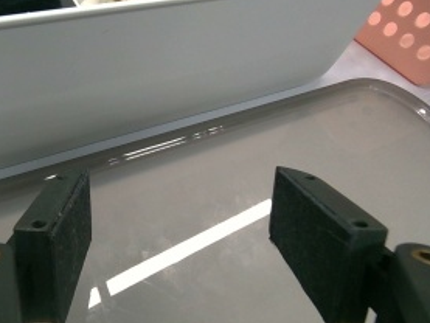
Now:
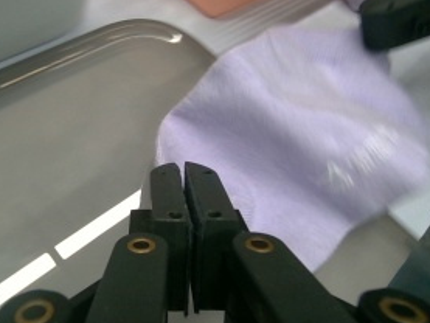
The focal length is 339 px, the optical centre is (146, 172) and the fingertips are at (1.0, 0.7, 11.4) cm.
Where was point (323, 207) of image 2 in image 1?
out of view
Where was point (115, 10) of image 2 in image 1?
[342, 70]
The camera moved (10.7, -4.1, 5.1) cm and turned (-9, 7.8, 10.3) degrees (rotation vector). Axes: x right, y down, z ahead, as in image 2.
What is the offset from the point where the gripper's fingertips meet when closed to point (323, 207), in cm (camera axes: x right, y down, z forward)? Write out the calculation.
Match in image 1: out of view, so can't triangulate
Depth: about 12.7 cm
Right of the camera = (x - centre x) * depth / focal length = (323 - 146) * 12.7 / 339 = 6.6 cm
Down from the camera = (y - centre y) * depth / focal length = (207 - 172) * 12.7 / 339 = 1.3 cm
Offset = (right, down, depth) - fingertips = (6.6, 1.3, 12.7) - (1.0, 0.7, 11.4) = (5.6, 0.6, 1.3) cm
Between the fingers? no
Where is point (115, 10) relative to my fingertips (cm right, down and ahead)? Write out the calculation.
Match in image 1: (342, 70)
Lens distortion: small
Corrected for the turn = (342, 70) rotated by (9, -7.8, -10.3) degrees = (270, -13)
Shift in x = 270 - 115 = 155 px
Pixels from centre = 270 - 146 = 124 px
Depth = (focal length * move right - pixels from centre * move ahead) / shift = (339 * 10.7 - 124 * 5.1) / 155 = (3627.3 - 632.4) / 155 = 2994.9 / 155 = 19.3 cm
Right of the camera = (x - centre x) * depth / focal length = (115 - 146) * 19.3 / 339 = -1.8 cm
Down from the camera = (y - centre y) * depth / focal length = (10 - 172) * 19.3 / 339 = -9.2 cm
Offset = (right, down, depth) - fingertips = (-1.8, -9.2, 19.3) - (1.0, 0.7, 11.4) = (-2.8, -9.9, 7.9) cm
Between the fingers? no
